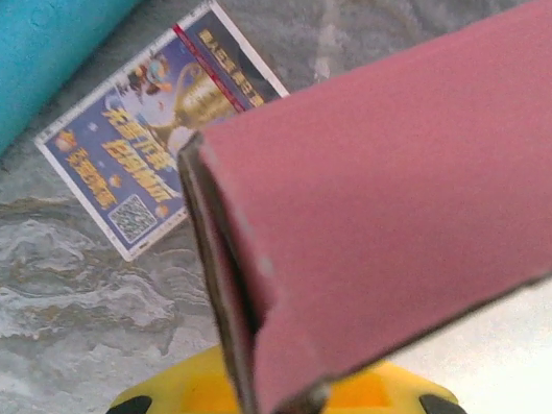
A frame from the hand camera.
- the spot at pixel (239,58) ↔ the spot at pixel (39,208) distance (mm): 106
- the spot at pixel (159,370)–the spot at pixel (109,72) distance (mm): 129
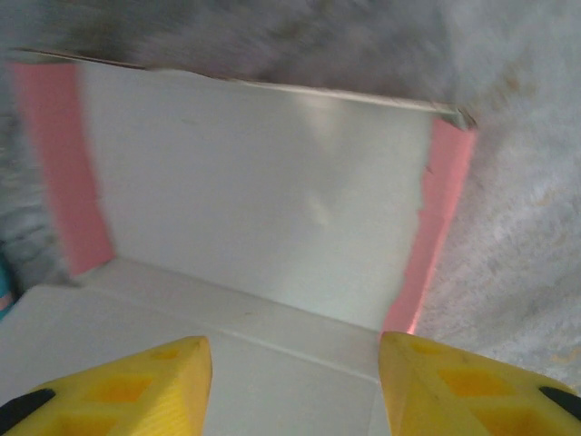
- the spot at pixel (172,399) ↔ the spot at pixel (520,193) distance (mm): 151
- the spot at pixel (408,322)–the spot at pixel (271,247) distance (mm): 86
